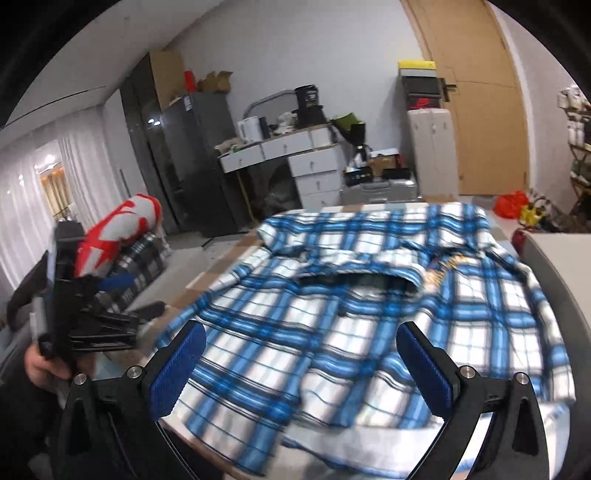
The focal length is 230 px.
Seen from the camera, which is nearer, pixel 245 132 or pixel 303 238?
pixel 303 238

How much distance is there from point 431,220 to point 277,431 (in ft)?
1.36

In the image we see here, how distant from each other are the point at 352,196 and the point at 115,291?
1.19 m

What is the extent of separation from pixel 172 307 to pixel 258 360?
266 millimetres

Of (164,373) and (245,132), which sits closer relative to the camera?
(164,373)

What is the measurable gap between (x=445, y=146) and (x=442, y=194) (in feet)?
1.01

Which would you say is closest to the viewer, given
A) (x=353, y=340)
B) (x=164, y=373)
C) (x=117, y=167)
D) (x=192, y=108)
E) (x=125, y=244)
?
(x=164, y=373)

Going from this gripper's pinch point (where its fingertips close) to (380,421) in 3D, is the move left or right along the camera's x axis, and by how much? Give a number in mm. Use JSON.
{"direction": "right", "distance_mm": 68}

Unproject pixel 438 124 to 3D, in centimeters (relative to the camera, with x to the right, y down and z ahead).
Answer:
(80.0, -76.3, 99.0)

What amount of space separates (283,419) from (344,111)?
1.92 meters

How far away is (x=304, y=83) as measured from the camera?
148.1 cm

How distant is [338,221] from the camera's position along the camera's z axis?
47.8cm

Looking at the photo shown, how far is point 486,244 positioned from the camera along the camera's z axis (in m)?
0.30

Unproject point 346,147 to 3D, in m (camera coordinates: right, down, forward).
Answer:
(0.333, -0.797, 1.540)

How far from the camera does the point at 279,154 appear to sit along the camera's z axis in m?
1.46

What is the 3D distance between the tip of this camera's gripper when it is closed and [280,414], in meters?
0.13

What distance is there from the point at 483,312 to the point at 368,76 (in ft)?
6.04

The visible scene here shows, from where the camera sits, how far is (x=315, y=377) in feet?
0.70

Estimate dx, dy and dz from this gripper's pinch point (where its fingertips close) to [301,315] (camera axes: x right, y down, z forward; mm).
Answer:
(-1, 45, 172)

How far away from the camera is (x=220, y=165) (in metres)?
1.64

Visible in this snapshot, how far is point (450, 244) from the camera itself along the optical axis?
0.33m

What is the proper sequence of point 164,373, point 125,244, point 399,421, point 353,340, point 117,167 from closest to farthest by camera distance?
point 164,373 < point 399,421 < point 353,340 < point 125,244 < point 117,167

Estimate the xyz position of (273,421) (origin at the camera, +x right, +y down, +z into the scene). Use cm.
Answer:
(-2.7, 16.1, 17.8)

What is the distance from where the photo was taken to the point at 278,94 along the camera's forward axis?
1552mm

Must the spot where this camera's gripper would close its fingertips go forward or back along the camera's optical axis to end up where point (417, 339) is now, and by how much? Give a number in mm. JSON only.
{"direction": "back", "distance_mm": 44}

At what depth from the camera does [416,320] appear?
23.5cm

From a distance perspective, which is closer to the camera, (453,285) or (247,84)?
(453,285)
